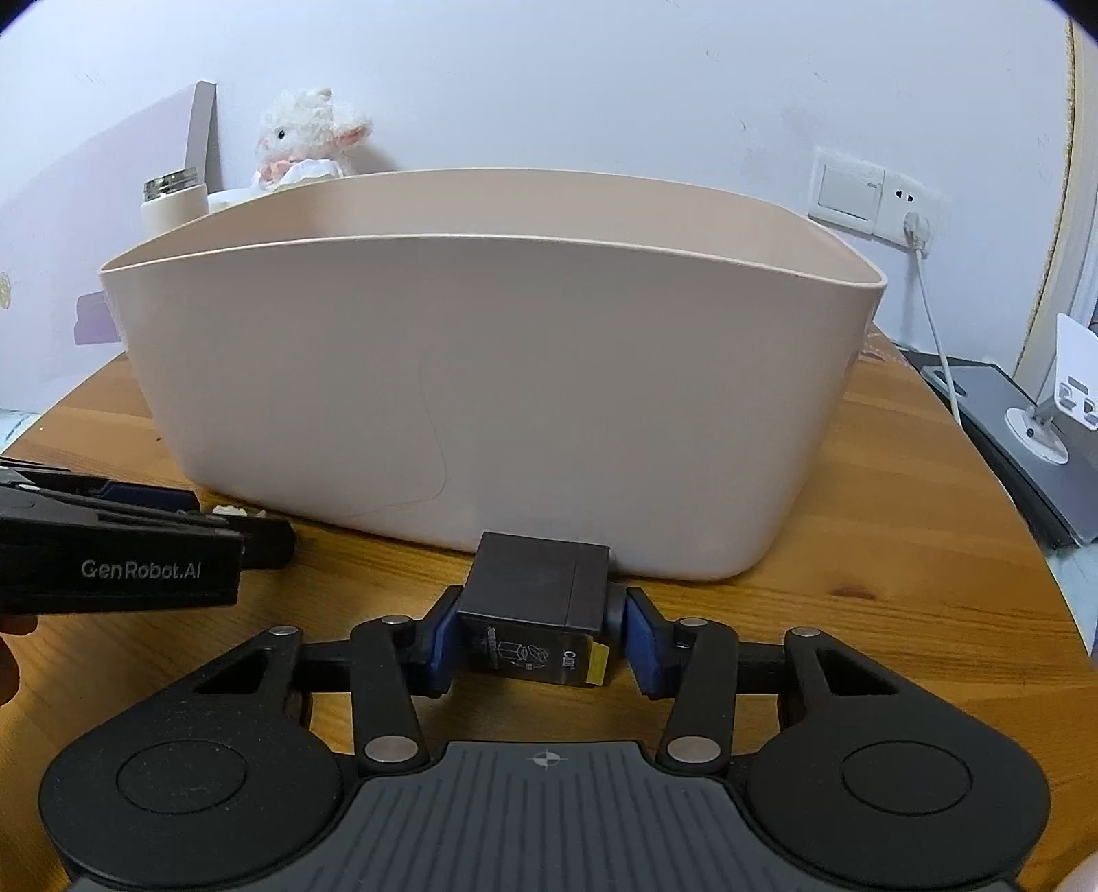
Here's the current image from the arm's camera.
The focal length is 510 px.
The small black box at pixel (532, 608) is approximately 4 cm in width.
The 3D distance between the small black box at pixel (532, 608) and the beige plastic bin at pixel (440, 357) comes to 7 cm.
